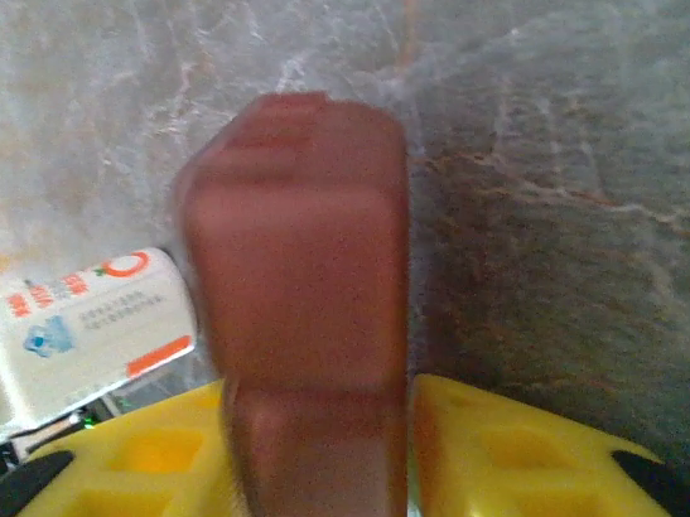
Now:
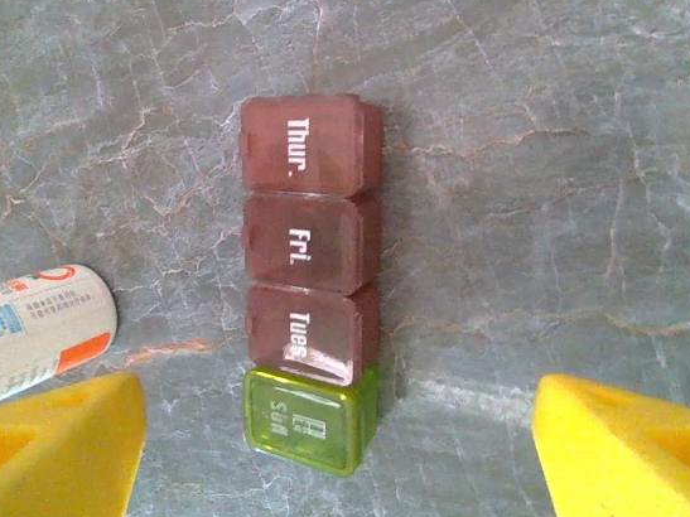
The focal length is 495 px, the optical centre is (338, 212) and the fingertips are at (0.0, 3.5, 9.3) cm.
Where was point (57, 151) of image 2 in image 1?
[122, 111]
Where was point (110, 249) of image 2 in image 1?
[180, 238]
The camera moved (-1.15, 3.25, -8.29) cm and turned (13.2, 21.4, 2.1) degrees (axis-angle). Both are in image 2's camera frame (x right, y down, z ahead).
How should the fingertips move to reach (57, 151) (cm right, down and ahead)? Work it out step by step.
In image 1: (122, 111)
Lens distortion: small
Corrected for the turn = (122, 111) rotated by (-13.2, -21.4, -2.1) degrees = (-150, 230)
Disparity in x = -150 − 57 = -207 px
Pixels from centre = -150 − 338 = -488 px
Depth = (focal length × move right − pixels from centre × move ahead) / disparity = (495 × (-1.15) − (-488) × (-8.29)) / (-207) = (-569.25 − 4045.52) / (-207) = -4614.77 / (-207) = 22.3 cm
Right of the camera ≈ -12.8 cm
Down from the camera ≈ -2.8 cm
From the fingertips = (right, down, depth) − fingertips = (-12.8, -2.8, 22.3) − (0.0, 3.5, 9.3) = (-12.8, -6.3, 13.0) cm
Between the fingers? no
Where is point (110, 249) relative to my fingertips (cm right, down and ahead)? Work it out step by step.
In image 1: (180, 238)
Lens distortion: small
Corrected for the turn = (180, 238) rotated by (-13.2, -21.4, -2.1) degrees = (-76, 389)
Disparity in x = -76 − 110 = -186 px
Pixels from centre = -76 − 338 = -414 px
Depth = (focal length × move right − pixels from centre × move ahead) / disparity = (495 × (-1.15) − (-414) × (-8.29)) / (-186) = (-569.25 − 3432.06) / (-186) = -4001.31 / (-186) = 21.5 cm
Right of the camera = (x − centre x) × depth / focal length = (110 − 338) × 21.5 / 495 = -9.9 cm
Down from the camera = (y − centre y) × depth / focal length = (249 − 212) × 21.5 / 495 = 1.6 cm
From the fingertips = (right, down, depth) − fingertips = (-9.9, 1.6, 21.5) − (0.0, 3.5, 9.3) = (-9.9, -1.9, 12.2) cm
Between the fingers? no
